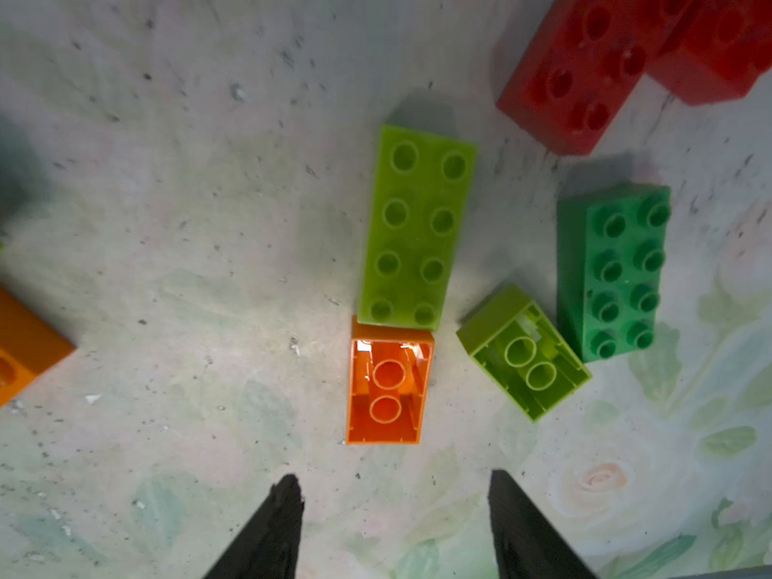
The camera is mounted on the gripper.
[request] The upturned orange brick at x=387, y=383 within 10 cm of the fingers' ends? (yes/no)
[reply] Yes.
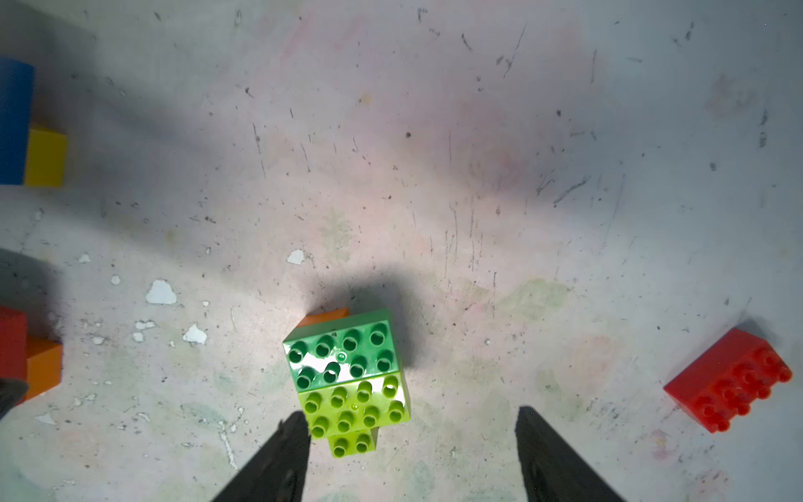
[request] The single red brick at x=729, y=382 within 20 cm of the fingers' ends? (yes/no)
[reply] No.
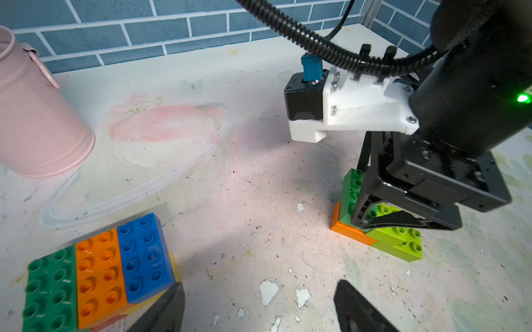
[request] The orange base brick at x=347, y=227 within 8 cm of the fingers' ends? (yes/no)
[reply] No.
